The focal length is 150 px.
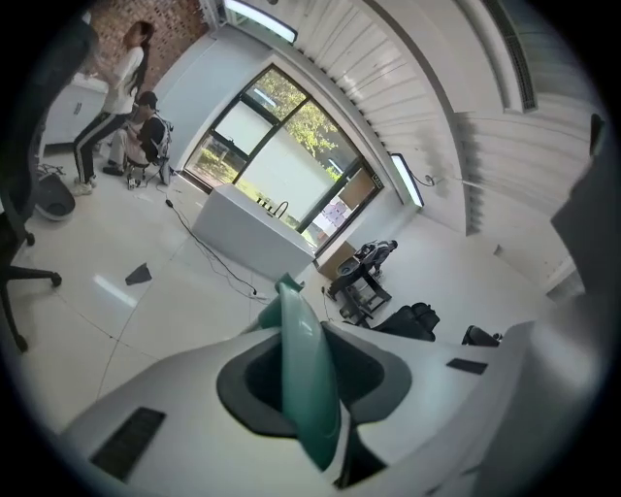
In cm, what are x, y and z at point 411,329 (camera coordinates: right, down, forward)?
(152.5, 131.7, 187.2)

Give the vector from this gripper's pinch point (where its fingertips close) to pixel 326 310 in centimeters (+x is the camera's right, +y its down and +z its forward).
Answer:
(28.8, 154.2, 333.9)

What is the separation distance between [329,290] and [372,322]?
1796 millimetres

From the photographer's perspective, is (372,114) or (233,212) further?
(372,114)

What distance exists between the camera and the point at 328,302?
3.88 metres

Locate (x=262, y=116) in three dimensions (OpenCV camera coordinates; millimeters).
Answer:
(-1479, -3666, 3248)

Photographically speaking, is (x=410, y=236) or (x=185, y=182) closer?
(x=185, y=182)

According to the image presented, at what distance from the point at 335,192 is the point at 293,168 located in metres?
1.65

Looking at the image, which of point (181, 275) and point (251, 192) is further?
point (251, 192)

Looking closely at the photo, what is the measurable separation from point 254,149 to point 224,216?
108.00 inches

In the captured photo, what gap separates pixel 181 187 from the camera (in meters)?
2.87

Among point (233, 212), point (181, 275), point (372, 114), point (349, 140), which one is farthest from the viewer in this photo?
point (349, 140)

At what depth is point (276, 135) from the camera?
3632mm

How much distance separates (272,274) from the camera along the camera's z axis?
287.9 centimetres

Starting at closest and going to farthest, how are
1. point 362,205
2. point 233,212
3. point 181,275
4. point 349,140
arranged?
point 181,275 → point 233,212 → point 349,140 → point 362,205

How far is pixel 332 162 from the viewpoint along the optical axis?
445.9cm

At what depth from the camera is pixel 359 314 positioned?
13.104 feet

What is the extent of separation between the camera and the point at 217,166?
11.745ft

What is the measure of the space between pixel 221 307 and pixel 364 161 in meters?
5.70

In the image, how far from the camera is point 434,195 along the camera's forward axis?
3.80 metres

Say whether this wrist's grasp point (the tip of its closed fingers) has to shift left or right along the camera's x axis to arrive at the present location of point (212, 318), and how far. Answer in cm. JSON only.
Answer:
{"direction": "left", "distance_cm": 115.8}

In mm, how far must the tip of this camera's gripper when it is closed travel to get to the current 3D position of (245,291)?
2379

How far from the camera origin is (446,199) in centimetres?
340.8

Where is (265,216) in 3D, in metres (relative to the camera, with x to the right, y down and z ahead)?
(-0.959, -0.563, 2.754)

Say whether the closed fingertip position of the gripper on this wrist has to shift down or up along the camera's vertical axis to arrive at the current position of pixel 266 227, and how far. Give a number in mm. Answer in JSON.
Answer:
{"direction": "up", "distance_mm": 365}

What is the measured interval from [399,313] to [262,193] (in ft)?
15.47

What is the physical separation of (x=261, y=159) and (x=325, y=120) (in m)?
2.33
